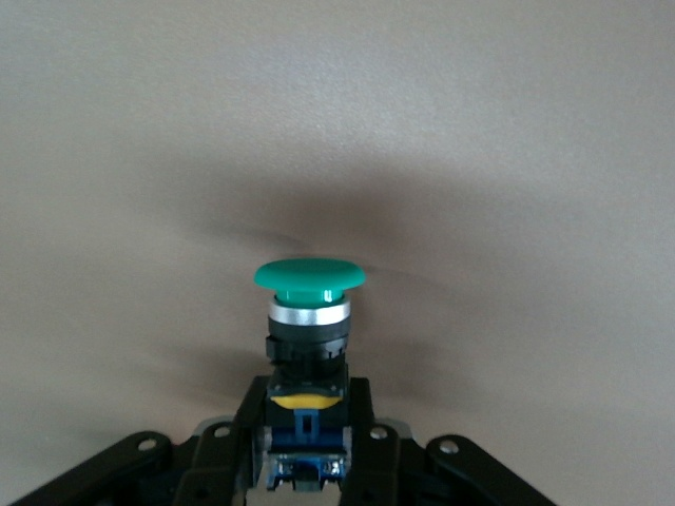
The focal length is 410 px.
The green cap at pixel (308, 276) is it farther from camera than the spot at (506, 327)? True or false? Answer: false
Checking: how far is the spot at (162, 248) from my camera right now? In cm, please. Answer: 17.6
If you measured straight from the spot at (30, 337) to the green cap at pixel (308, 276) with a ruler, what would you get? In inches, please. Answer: 5.9
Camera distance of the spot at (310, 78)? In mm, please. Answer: 156
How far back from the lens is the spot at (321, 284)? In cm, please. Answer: 13.6
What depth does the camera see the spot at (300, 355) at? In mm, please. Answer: 136
